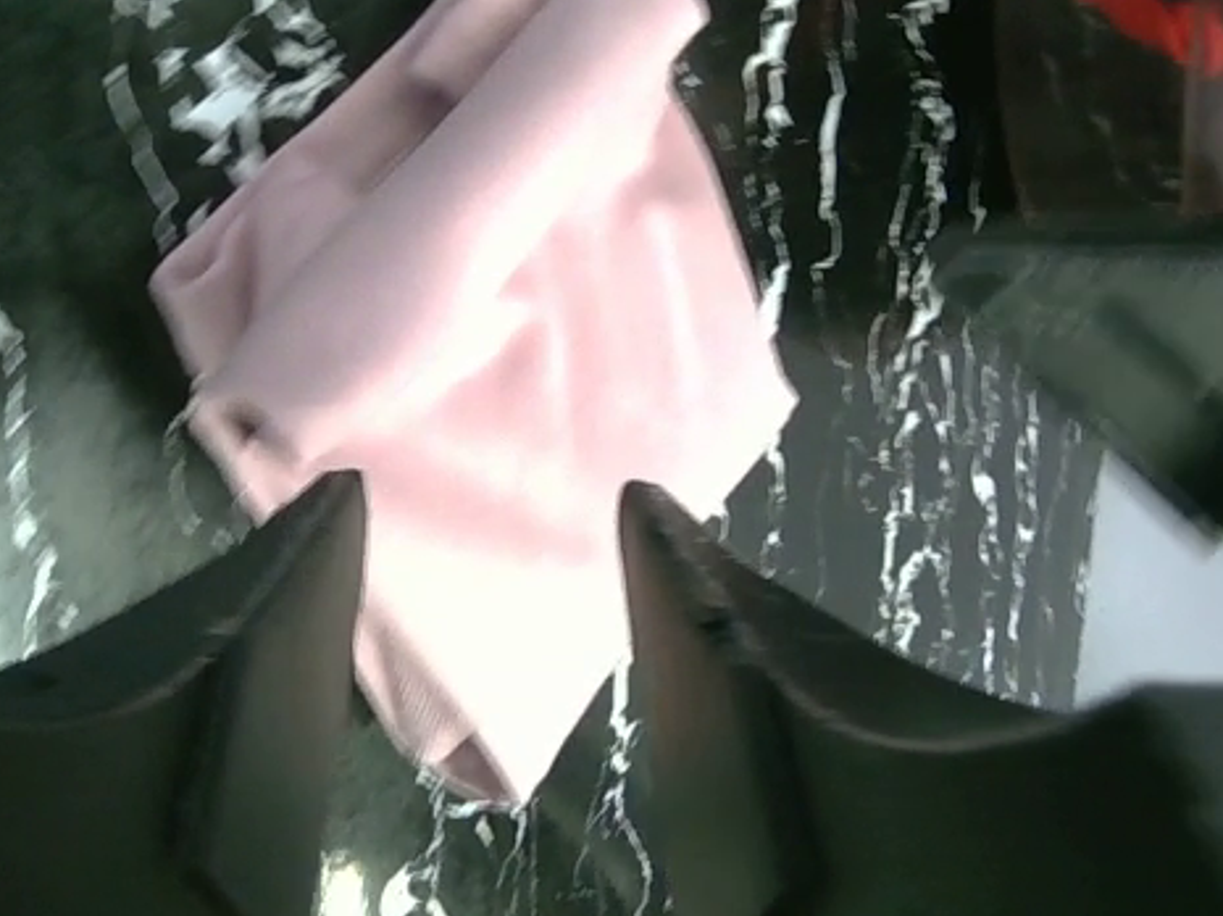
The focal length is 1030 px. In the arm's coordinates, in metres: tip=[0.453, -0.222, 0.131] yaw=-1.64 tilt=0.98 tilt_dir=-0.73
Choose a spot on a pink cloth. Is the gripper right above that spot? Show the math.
Pink cloth: at (479, 301)
Where the gripper would land: (295, 436)
Offset right in the image ≈ 0.046 m
Offset up in the image ≈ 0.022 m
Image right, in the arm's axes = (cos(yaw), sin(yaw)) = (cos(-1.64), sin(-1.64)) = (-0.069, -0.998)
Image up, in the arm's axes = (-sin(yaw), cos(yaw)) = (0.998, -0.069)
Move = offset right × image right + offset up × image up = 0.046 × (-0.069, -0.998) + 0.022 × (0.998, -0.069) = (0.019, -0.047) m
Target = tip + move = (0.453, -0.222) + (0.019, -0.047) = (0.472, -0.269) m
Length of the move = √(0.019² + (-0.047)²) = 0.051 m
Lined up (within 0.02 m)? 0.051 ≥ 0.02, so no
